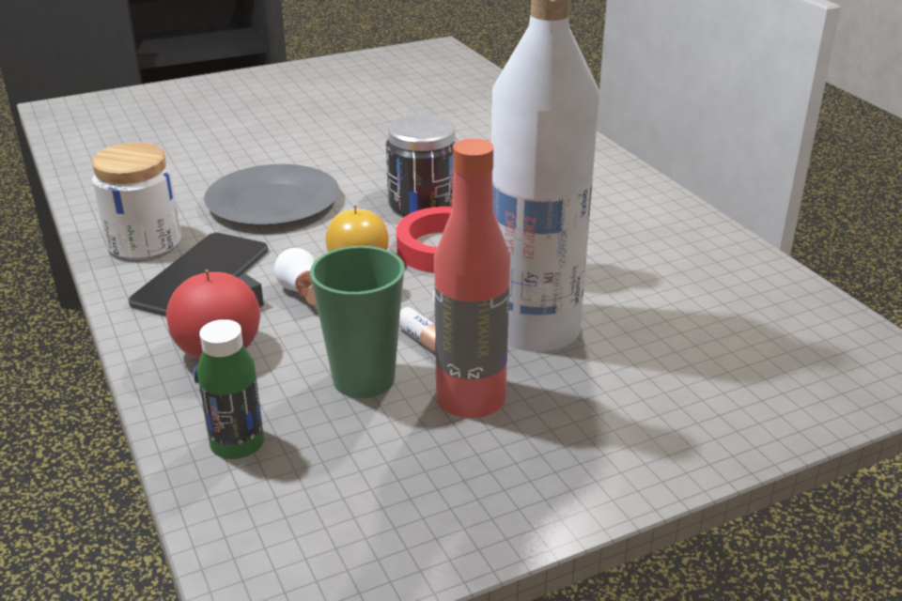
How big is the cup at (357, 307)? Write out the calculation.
True span ≈ 12.8 cm
Edge pixels: (357, 246), (357, 397)
Span in the image = 397 − 246 = 151 px
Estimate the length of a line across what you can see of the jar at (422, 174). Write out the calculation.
True span ≈ 10.7 cm
Edge pixels: (420, 114), (424, 208)
Span in the image = √((424 − 420)² + (208 − 114)²) = 94 px
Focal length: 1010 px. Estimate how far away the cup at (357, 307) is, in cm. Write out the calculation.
Distance = focal length × true span ÷ span in the image = 1010 × 12.8 ÷ 151 = 85.6 cm
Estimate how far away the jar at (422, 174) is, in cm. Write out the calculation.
Distance = focal length × true span ÷ span in the image = 1010 × 10.7 ÷ 94 = 115.0 cm
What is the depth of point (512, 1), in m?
4.308
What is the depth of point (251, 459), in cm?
80.0
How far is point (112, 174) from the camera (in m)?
1.009
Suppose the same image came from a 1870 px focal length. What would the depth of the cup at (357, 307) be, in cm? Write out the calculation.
Distance = focal length × true span ÷ span in the image = 1870 × 12.8 ÷ 151 = 158.5 cm
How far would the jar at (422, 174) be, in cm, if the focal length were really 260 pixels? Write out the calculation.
Distance = focal length × true span ÷ span in the image = 260 × 10.7 ÷ 94 = 29.6 cm
